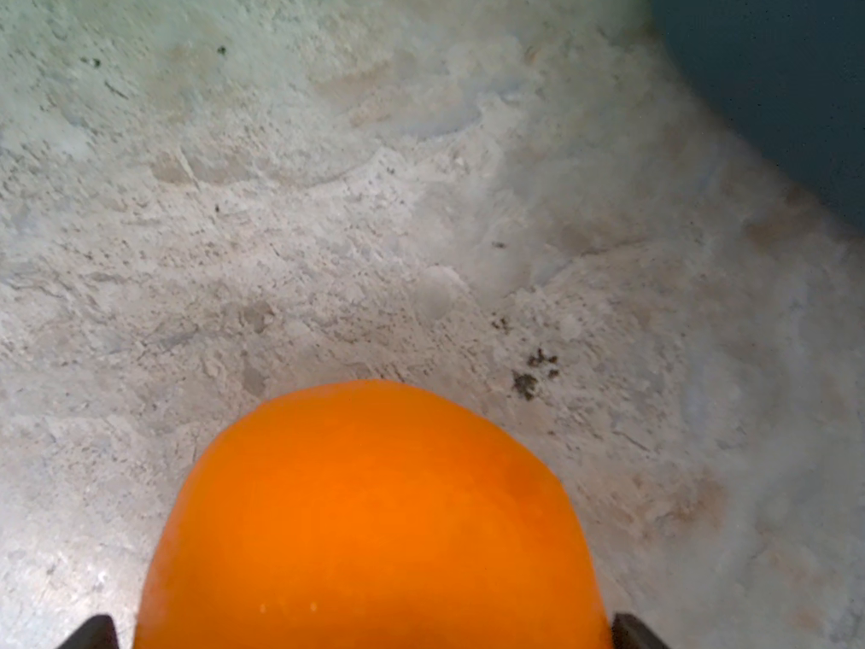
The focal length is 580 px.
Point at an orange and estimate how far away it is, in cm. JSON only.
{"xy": [376, 632], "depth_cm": 6.9}
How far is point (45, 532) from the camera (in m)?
0.125
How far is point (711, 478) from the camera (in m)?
0.131
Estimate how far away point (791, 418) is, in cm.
13.2
